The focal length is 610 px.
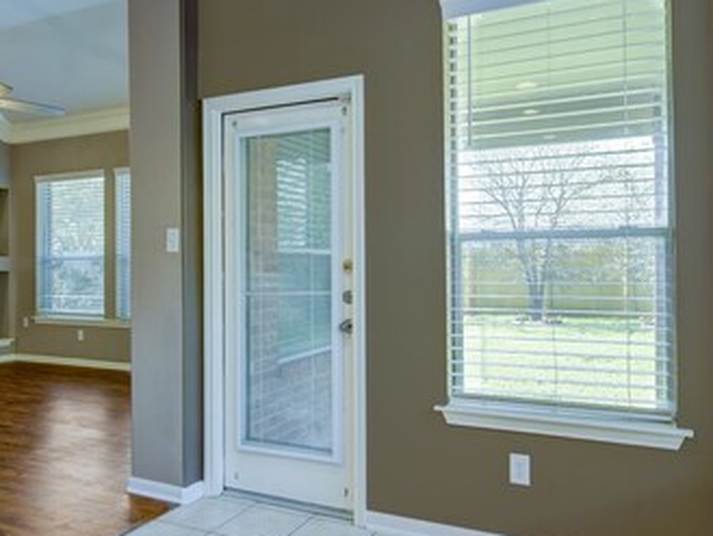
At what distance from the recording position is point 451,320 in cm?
269

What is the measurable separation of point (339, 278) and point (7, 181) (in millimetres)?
6170

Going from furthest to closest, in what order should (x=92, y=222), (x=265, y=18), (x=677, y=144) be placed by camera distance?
(x=92, y=222) → (x=265, y=18) → (x=677, y=144)

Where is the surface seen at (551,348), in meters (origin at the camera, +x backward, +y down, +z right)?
(-2.51, 0.32, 0.79)

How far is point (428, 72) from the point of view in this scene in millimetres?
2694

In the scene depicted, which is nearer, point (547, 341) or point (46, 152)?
point (547, 341)

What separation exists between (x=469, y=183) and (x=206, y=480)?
2.08m

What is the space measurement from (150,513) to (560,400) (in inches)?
80.3

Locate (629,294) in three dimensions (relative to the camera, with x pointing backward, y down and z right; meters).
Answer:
(-2.39, 0.10, 1.06)

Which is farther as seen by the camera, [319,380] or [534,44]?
[319,380]

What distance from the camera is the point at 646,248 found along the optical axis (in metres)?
2.38

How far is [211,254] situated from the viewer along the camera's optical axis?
3241 mm

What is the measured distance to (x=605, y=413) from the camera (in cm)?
245

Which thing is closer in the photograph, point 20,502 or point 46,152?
point 20,502

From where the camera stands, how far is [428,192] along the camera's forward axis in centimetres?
270

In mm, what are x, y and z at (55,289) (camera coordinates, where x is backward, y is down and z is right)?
(-7251, 252, -3636)

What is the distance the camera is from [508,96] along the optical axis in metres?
2.58

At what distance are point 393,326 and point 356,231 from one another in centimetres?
47

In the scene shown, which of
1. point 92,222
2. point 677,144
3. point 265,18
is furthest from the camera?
point 92,222

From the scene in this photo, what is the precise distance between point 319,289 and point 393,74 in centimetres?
112

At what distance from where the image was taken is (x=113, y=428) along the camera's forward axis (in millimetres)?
4590

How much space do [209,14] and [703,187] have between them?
2.50m

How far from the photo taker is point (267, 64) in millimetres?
3047
